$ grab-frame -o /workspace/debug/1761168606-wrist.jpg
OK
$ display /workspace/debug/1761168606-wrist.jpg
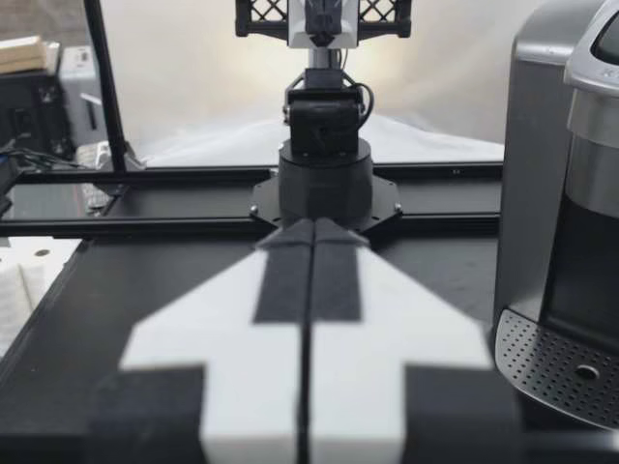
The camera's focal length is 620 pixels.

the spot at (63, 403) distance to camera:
21.4 inches
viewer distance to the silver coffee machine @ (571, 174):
16.9 inches
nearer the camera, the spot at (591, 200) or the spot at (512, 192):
the spot at (591, 200)
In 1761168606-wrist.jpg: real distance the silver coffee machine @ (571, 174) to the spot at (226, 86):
27.7 inches
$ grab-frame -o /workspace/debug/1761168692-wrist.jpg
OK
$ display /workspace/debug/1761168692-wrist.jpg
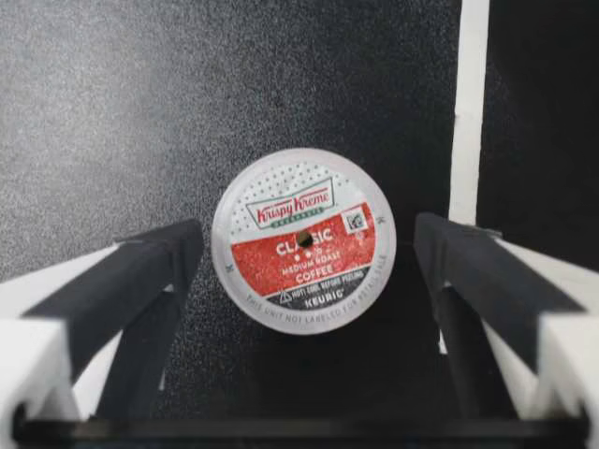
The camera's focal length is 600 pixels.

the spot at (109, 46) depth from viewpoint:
7.7 inches
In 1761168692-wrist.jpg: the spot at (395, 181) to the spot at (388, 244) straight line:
1.7 inches
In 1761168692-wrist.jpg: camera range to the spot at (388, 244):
6.2 inches
